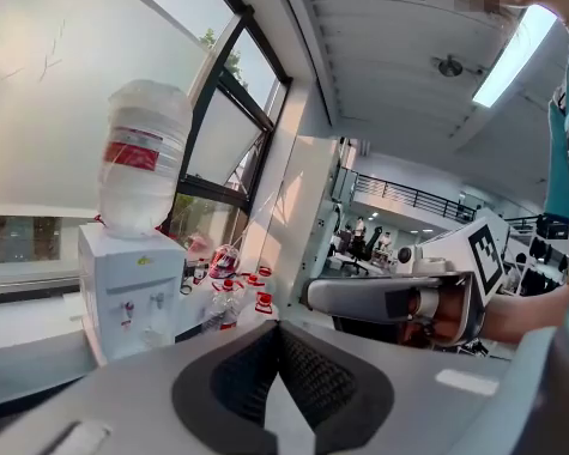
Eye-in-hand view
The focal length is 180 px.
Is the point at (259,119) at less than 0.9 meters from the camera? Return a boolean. false
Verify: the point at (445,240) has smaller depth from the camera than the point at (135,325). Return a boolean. true
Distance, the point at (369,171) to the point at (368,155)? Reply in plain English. Measured in 3D, the distance from the point at (369,171) to the point at (368,155) is 0.69 meters.
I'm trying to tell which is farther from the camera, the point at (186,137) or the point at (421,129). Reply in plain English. Comparing the point at (186,137) with the point at (421,129), the object at greater depth is the point at (421,129).
